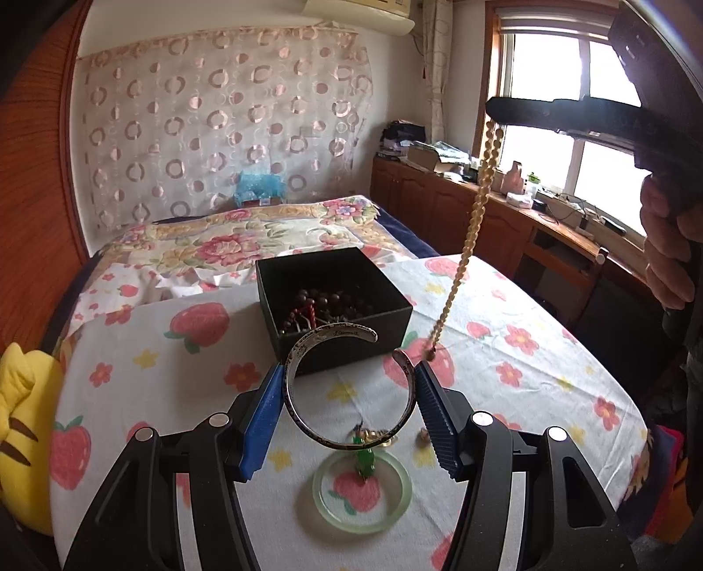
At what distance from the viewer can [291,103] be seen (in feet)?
5.184

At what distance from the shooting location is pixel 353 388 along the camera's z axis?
0.237 m

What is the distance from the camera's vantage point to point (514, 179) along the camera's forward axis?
130.2cm

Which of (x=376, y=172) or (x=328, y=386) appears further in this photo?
(x=376, y=172)

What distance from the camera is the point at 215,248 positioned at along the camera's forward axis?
39.53 inches

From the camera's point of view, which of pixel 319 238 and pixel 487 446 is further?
pixel 319 238

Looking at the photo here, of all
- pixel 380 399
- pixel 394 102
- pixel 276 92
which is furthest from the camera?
pixel 394 102

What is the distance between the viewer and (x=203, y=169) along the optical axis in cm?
158.9

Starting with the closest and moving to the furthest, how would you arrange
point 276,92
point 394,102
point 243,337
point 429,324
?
1. point 243,337
2. point 429,324
3. point 276,92
4. point 394,102

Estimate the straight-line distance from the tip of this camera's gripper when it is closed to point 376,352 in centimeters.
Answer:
14.1

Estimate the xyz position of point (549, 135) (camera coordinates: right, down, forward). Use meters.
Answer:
(1.320, -1.081, 1.180)

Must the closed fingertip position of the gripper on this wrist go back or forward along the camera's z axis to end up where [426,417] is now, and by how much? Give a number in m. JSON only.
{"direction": "back", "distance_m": 0.034}

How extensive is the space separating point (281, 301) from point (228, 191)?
1889mm

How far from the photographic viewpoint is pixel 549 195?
4.004 ft

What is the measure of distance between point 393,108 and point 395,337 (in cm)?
236.9

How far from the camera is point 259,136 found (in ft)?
5.453

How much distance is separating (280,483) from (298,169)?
2140mm

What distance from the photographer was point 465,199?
56.21 inches

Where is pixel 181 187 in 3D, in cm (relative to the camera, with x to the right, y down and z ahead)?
(-124.0, -81.5, 157.5)

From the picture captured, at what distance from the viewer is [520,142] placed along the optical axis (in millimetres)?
1421

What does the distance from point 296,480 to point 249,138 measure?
2095mm

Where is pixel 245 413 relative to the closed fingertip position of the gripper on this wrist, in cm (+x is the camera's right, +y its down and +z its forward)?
(-3.5, 0.3, -5.1)

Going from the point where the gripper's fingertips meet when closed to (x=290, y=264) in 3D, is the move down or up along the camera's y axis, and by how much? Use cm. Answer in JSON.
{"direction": "up", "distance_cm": 7.5}

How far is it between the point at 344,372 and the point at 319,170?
2062 mm

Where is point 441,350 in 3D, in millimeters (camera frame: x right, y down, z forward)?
(101, 57, 285)

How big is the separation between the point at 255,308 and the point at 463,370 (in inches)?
9.81

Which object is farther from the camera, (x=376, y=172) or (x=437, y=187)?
(x=376, y=172)
